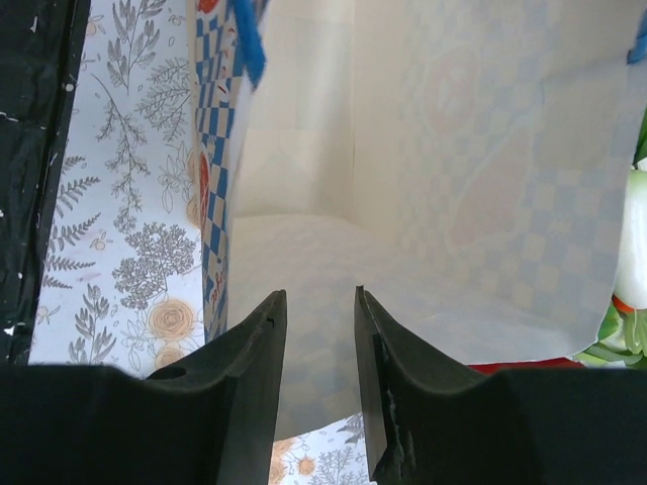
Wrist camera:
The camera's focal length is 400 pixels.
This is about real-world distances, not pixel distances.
dist the spot at pixel (95, 108) to the spot at pixel (487, 390):
37.1 cm
further back: the spot at pixel (192, 108) or the spot at pixel (270, 367):
the spot at pixel (192, 108)
closest between the spot at pixel (334, 19) and the spot at pixel (376, 468):
the spot at pixel (376, 468)
nearest pick (the spot at pixel (95, 108), the spot at pixel (487, 390)):
the spot at pixel (487, 390)
the spot at pixel (170, 136) camera depth:
34.2 cm
